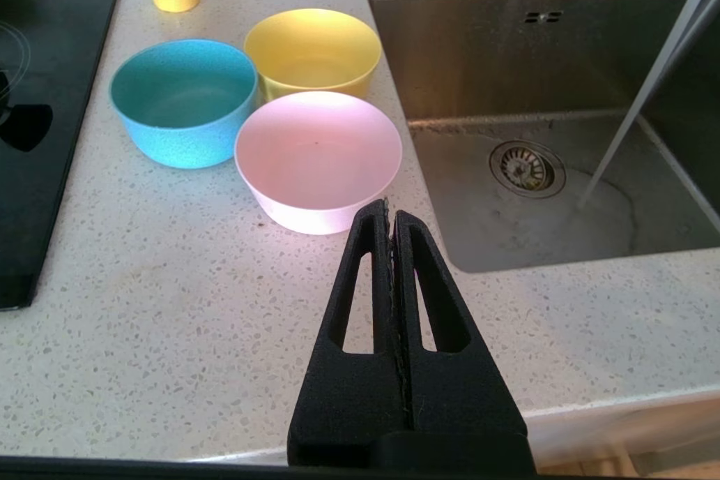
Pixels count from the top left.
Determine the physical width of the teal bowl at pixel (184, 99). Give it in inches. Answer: 4.3 in
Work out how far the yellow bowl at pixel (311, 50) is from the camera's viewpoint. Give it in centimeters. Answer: 45.0 cm
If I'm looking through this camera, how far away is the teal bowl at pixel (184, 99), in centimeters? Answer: 40.8 cm
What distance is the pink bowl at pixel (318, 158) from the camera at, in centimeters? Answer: 37.3 cm
